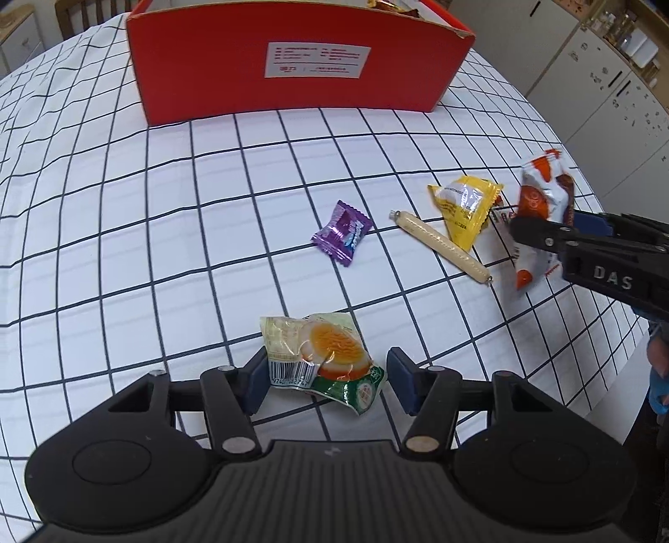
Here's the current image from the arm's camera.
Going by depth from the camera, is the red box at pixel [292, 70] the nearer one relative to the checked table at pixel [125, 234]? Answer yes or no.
no
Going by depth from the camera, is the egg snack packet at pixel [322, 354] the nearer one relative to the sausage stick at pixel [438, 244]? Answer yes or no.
yes
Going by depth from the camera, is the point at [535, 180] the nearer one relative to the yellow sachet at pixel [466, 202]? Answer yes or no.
yes
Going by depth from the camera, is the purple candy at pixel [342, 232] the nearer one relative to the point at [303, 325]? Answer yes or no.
no
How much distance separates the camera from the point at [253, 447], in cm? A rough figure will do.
6 centimetres
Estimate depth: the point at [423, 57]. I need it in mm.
206 millimetres
